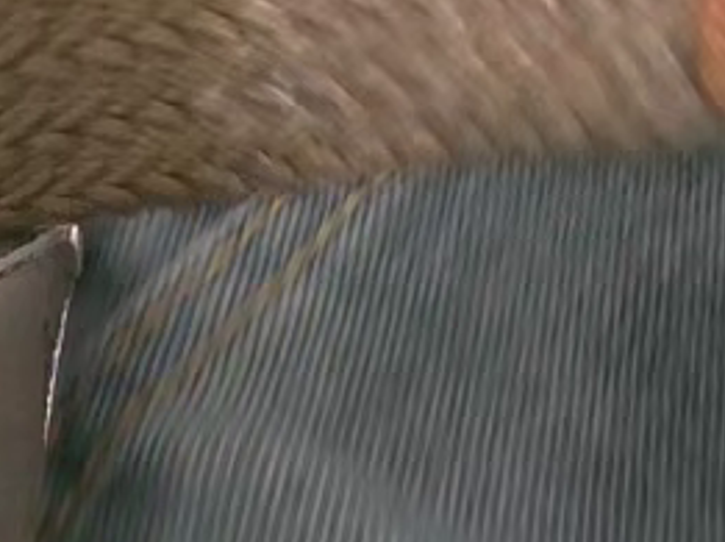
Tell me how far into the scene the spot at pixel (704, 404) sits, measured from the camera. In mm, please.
The camera is 103 millimeters from the spot at pixel (704, 404).
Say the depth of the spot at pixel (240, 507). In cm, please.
Maybe 9.9 centimeters.
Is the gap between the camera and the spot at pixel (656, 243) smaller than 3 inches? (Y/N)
N
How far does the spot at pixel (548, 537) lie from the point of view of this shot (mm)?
Maybe 99 millimeters.
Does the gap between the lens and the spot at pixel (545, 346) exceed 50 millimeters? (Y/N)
Y
